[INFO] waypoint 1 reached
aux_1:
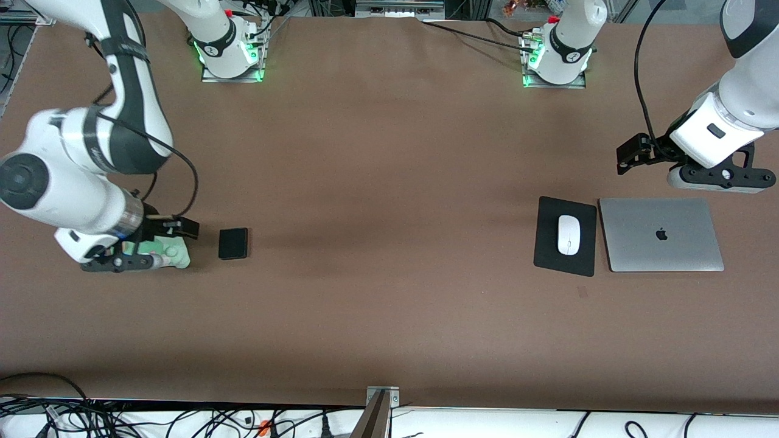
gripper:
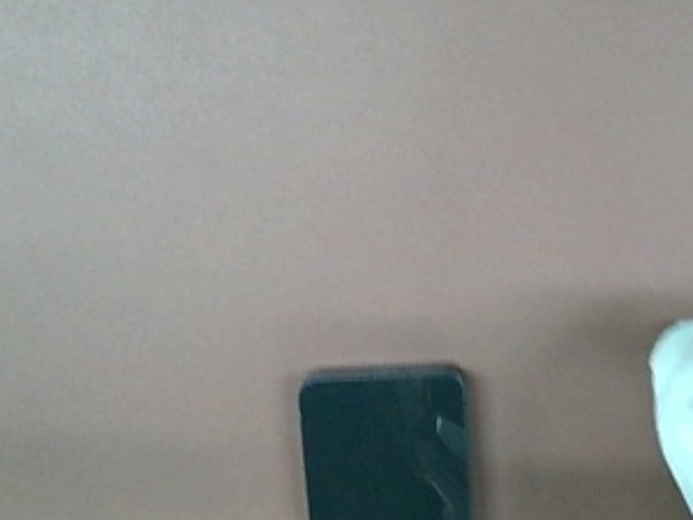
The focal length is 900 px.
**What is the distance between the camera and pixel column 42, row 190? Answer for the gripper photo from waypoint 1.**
Estimated at 16.1in.

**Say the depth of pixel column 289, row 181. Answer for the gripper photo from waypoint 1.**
About 15.4in from the camera.

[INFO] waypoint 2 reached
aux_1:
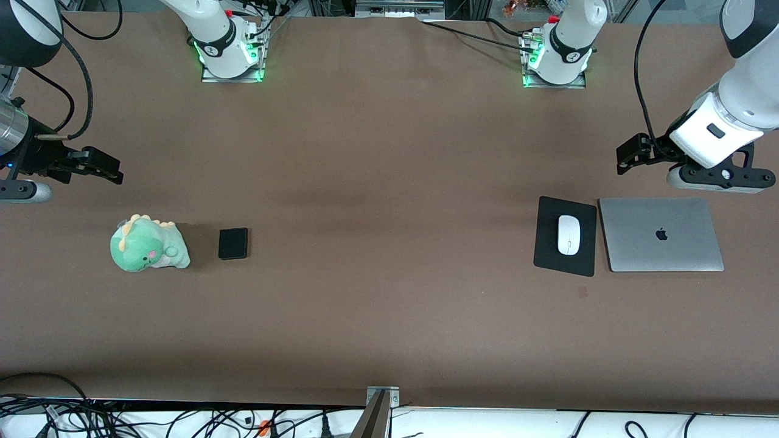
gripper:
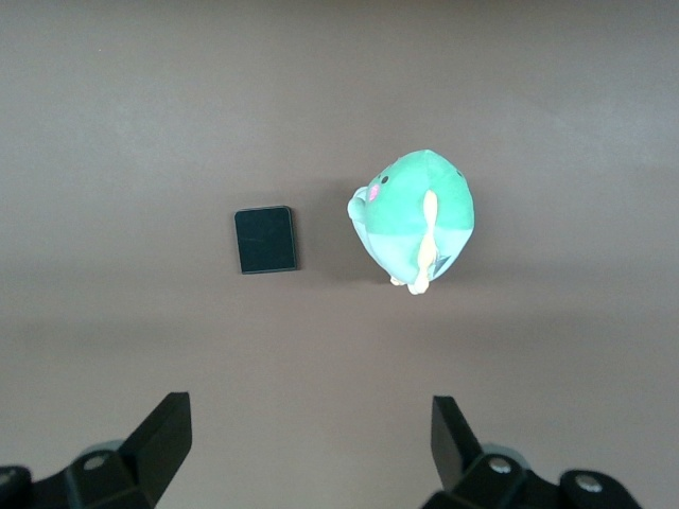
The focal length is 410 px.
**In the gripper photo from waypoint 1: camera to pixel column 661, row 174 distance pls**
14.4in.

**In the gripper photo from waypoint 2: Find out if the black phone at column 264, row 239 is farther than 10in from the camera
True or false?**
True.

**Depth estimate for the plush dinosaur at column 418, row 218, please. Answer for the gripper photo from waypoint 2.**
Roughly 14.0in.

